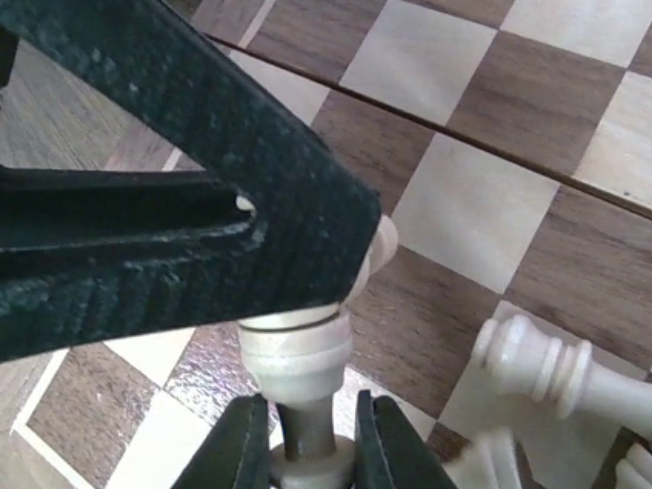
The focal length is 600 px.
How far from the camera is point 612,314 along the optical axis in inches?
4.89

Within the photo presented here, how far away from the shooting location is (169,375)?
15.1 centimetres

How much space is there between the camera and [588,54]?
0.454 ft

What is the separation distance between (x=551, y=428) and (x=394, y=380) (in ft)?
0.107

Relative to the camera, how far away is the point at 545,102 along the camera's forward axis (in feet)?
0.454

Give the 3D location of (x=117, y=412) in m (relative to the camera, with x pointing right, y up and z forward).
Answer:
(-0.053, -0.043, 0.153)

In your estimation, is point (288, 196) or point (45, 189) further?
point (45, 189)

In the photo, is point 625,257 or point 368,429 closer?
point 368,429

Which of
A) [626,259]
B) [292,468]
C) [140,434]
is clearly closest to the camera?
[292,468]

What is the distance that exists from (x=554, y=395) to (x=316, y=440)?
49 millimetres

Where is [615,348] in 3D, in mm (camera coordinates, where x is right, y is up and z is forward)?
(58, -21, 123)

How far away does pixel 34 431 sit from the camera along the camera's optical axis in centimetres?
15.9

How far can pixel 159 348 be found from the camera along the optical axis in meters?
0.153

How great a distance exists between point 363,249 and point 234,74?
0.027 meters

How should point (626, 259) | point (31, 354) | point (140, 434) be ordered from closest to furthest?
point (31, 354) → point (626, 259) → point (140, 434)

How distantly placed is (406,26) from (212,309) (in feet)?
0.362

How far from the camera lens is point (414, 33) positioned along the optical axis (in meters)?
0.152

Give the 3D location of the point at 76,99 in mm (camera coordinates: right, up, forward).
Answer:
(-92, 54, 215)

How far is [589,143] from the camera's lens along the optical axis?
0.437ft

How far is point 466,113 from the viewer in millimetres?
143

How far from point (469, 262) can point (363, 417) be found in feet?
0.197

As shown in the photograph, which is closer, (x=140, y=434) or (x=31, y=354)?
(x=31, y=354)
